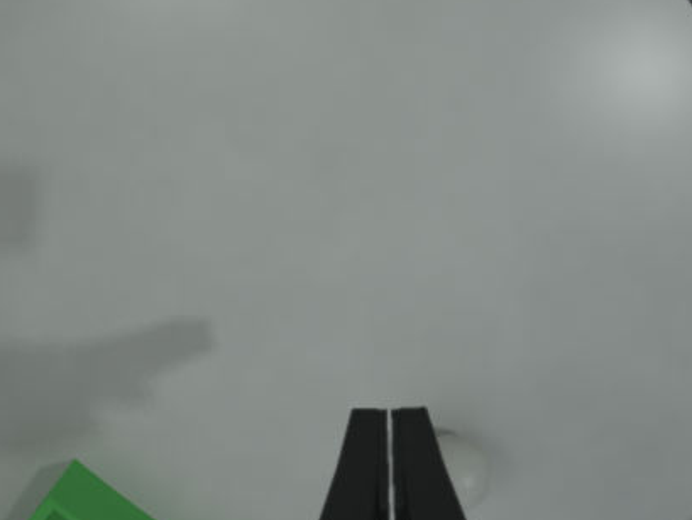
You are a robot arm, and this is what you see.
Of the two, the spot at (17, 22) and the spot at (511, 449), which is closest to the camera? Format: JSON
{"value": "spot at (17, 22)"}
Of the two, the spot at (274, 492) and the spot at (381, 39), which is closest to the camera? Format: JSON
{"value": "spot at (381, 39)"}
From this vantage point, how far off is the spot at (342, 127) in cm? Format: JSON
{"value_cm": 19.2}
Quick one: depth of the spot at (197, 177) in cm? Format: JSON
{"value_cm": 20.2}
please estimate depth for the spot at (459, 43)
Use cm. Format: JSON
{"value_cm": 17.9}
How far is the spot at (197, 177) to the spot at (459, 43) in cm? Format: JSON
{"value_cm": 11.9}
